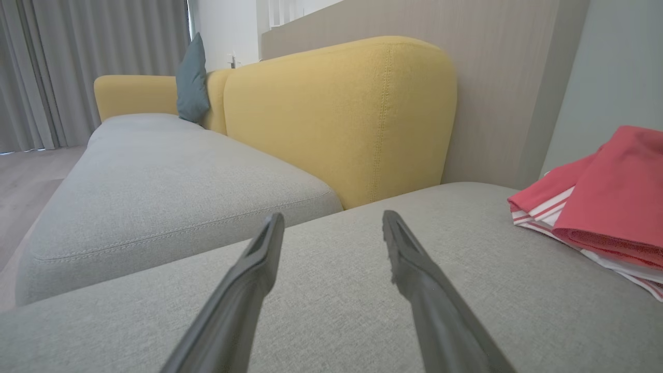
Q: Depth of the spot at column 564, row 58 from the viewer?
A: That's 0.555m.
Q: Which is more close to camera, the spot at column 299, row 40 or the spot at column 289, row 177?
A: The spot at column 289, row 177 is nearer the lens.
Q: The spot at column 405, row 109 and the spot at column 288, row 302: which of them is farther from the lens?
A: Probably the spot at column 405, row 109.
